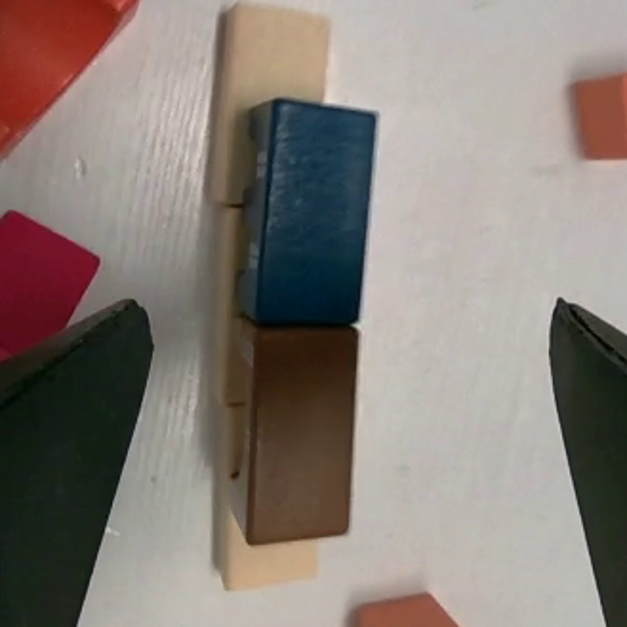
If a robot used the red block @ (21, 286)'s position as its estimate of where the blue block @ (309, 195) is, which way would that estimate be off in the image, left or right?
left
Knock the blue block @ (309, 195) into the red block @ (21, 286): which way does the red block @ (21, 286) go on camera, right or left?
left
